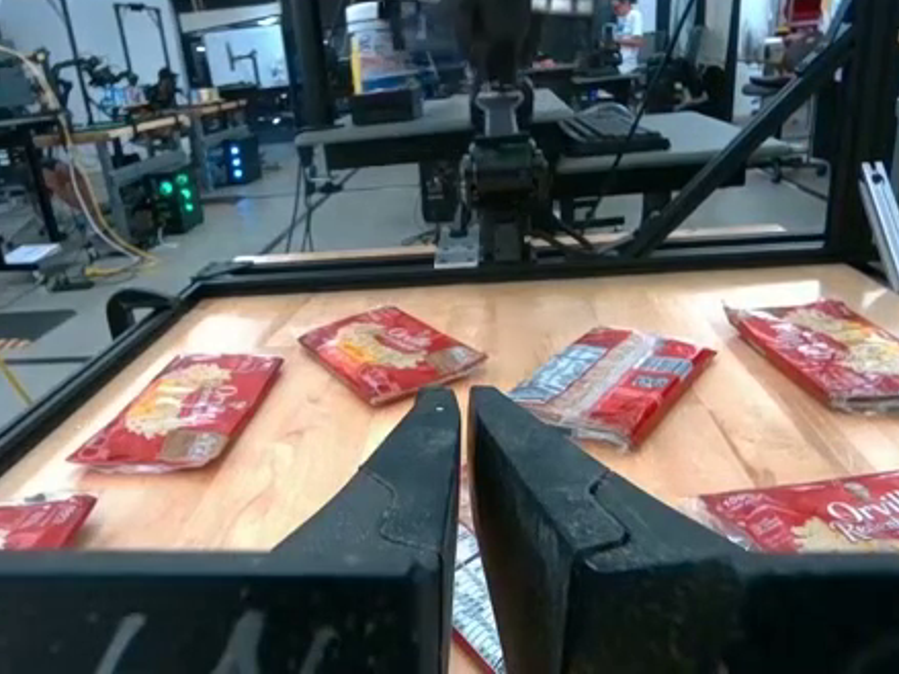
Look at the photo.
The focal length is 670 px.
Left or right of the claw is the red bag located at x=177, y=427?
I'm going with left.
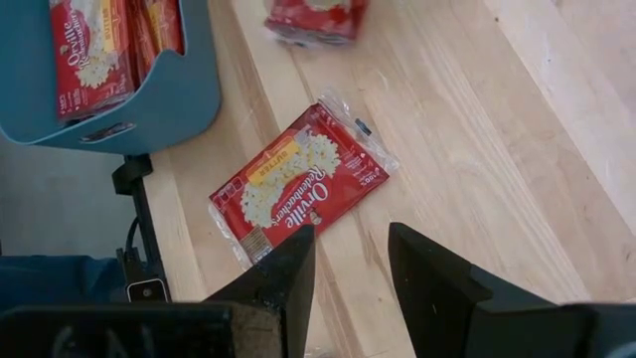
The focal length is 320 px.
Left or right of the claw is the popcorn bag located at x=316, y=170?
I'm going with left.
